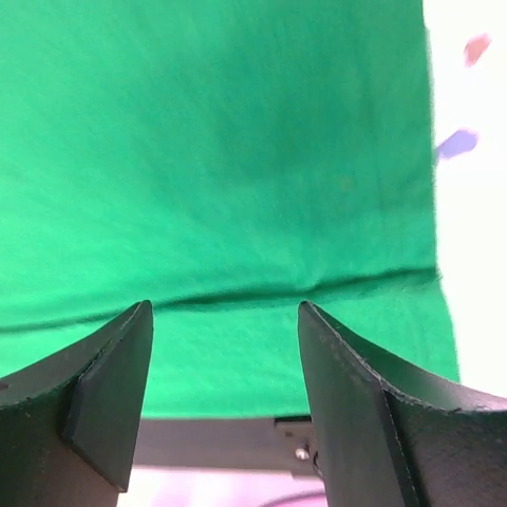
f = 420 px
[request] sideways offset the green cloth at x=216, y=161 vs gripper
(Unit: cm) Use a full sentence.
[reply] Laterally, the green cloth lies away from the gripper tips by 0.4 cm left.
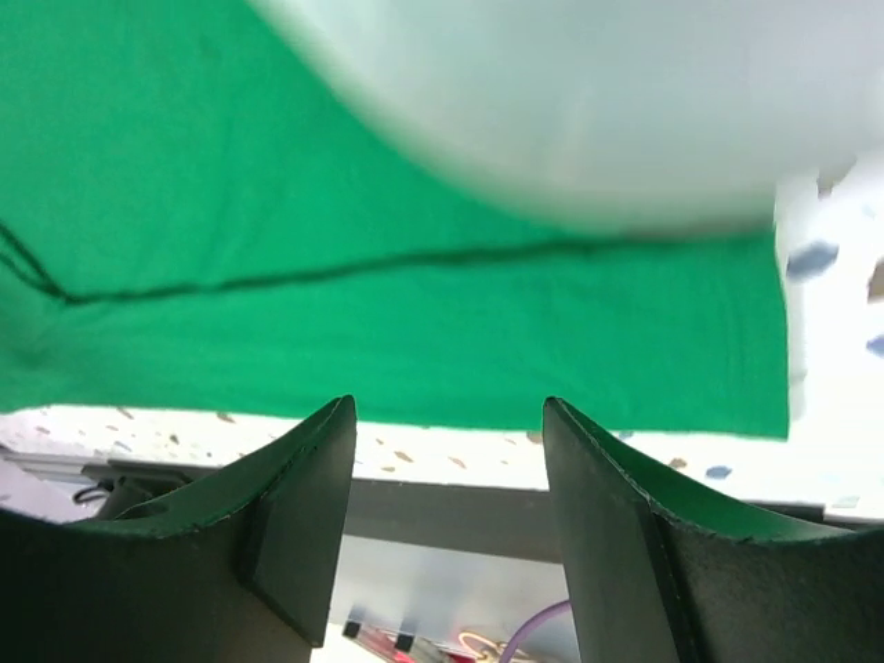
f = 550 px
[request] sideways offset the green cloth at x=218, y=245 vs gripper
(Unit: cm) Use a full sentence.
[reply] Laterally, the green cloth lies away from the gripper tips by 10.9 cm left.
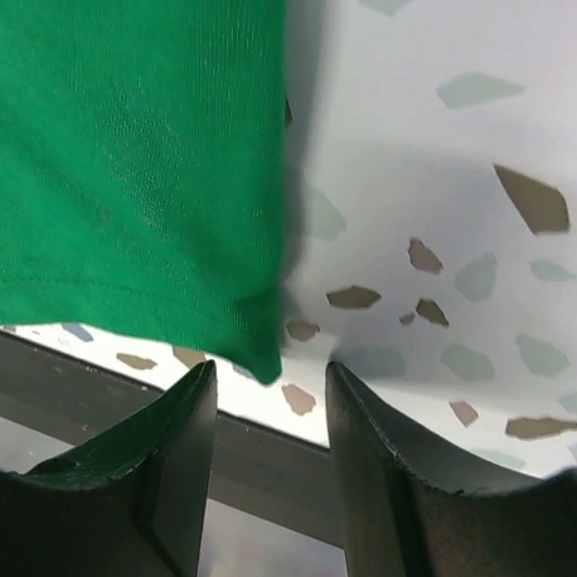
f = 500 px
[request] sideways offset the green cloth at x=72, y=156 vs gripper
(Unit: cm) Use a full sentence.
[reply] Laterally, the green cloth lies away from the gripper tips by 4.4 cm left.
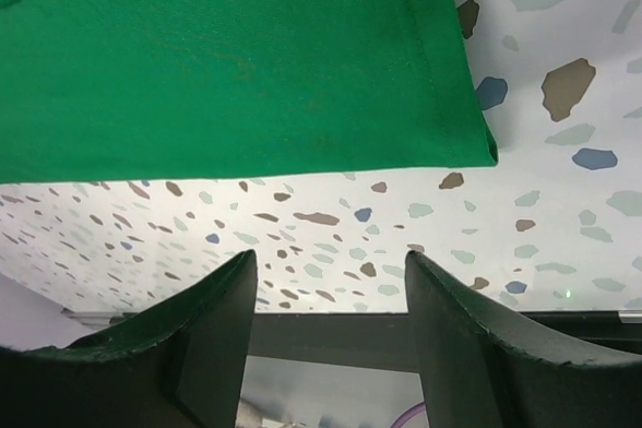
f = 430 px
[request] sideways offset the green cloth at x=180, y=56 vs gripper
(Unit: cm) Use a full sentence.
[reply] Laterally, the green cloth lies away from the gripper tips by 6.8 cm left.
